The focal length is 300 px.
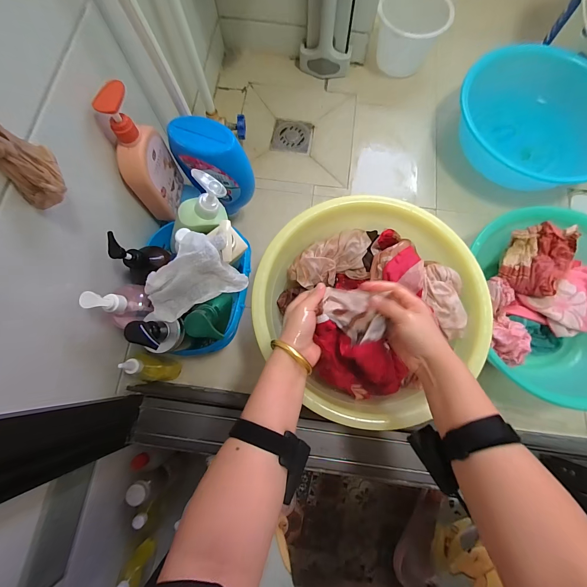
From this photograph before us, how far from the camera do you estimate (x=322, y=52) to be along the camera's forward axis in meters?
0.766

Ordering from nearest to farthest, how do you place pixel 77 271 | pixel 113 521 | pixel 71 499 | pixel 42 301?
pixel 42 301, pixel 77 271, pixel 71 499, pixel 113 521

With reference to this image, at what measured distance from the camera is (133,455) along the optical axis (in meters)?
0.594

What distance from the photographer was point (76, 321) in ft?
1.290

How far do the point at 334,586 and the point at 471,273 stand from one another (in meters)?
0.755

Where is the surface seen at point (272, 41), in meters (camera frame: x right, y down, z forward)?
(-0.061, -0.724, 0.851)

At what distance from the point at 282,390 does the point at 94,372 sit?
0.295 m

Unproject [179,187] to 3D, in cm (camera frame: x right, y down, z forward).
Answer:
(-22.5, -20.9, 58.4)

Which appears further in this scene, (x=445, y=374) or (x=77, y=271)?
(x=77, y=271)

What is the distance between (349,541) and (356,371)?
508 mm

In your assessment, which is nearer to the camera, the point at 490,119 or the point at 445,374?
the point at 445,374

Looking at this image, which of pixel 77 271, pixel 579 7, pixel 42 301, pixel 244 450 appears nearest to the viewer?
pixel 244 450

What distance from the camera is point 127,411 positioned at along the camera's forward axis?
505 mm

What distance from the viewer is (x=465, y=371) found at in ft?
1.109

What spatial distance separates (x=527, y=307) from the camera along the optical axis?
2.011 feet

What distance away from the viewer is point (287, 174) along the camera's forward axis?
74.5 centimetres

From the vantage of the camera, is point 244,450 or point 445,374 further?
point 445,374

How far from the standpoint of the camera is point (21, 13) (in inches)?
12.88

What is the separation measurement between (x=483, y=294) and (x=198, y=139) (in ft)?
1.747

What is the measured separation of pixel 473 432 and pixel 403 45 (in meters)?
0.876

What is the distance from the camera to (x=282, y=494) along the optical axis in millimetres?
309

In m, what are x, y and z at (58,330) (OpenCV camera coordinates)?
(-0.293, 0.046, 0.368)

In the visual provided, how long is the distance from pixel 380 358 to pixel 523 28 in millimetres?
1206
